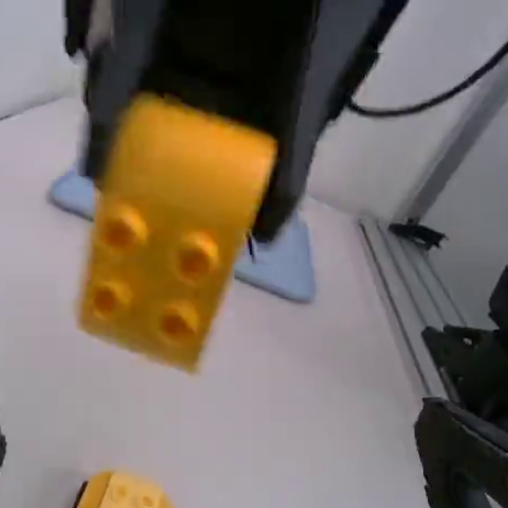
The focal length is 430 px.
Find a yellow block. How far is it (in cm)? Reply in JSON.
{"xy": [172, 247], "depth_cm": 8.6}
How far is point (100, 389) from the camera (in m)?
0.348
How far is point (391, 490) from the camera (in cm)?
37.2
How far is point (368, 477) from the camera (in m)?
0.374
